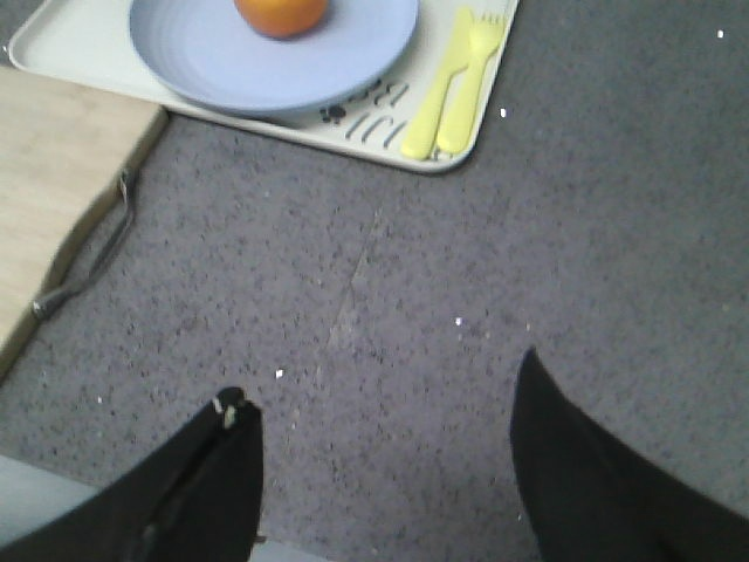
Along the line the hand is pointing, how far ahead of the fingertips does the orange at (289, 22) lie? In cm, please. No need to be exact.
The forward offset of the orange at (289, 22) from the gripper's fingertips along the gripper's pointing direction is 38cm.
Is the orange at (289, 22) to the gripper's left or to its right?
To line up with the orange at (289, 22), the gripper must shift left.
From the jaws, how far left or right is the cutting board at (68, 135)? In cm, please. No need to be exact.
The lateral shift required before the jaws line up with the cutting board at (68, 135) is 22cm left.
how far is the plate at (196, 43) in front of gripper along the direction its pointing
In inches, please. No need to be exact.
Ignoring sideways offset, the plate at (196, 43) is ahead of the fingertips along the approach axis by 16in.
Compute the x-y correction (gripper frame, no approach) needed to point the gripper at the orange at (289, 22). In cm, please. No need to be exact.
The alignment correction needed for the orange at (289, 22) in the tool frame is 7cm left and 9cm up.
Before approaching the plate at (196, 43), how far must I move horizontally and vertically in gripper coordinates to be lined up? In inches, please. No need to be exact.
The in-plane displacement from the gripper axis to the plate at (196, 43) amounts to 6in left and 3in up.
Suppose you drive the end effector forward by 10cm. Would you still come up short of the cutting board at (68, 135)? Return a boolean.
true
